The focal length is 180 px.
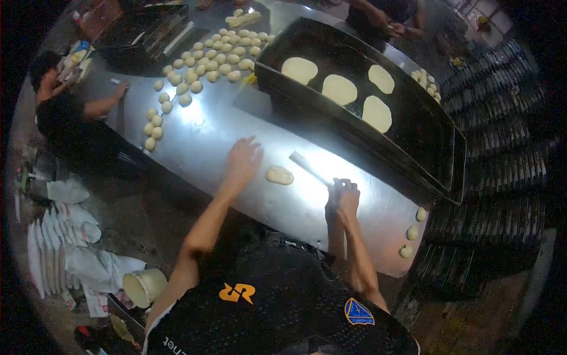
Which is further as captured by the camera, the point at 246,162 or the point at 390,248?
the point at 390,248

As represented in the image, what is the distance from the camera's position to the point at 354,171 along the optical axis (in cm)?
61.7

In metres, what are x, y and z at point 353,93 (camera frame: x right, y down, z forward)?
(0.217, -0.277, 0.494)

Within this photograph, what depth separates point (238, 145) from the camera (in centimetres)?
50.3

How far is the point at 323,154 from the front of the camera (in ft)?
2.001

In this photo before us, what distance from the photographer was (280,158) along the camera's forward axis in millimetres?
589

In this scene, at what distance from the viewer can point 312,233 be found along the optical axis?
57.1 cm

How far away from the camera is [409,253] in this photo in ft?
1.856

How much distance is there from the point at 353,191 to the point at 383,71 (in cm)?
48.1

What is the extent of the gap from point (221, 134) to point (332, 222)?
0.479 m

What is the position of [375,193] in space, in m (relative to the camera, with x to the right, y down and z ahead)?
(0.334, 0.045, 0.607)

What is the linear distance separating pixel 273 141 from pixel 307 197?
216 mm

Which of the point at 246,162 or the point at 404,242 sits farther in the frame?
the point at 404,242

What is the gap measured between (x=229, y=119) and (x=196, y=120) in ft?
0.449

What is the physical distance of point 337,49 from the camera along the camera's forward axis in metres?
0.524

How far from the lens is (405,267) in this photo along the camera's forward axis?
0.564 meters

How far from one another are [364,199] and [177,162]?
0.698 m

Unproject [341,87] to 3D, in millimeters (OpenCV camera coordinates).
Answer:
(178, -293, 493)

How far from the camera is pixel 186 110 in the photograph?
0.608 meters

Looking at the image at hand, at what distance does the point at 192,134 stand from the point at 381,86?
71.1cm
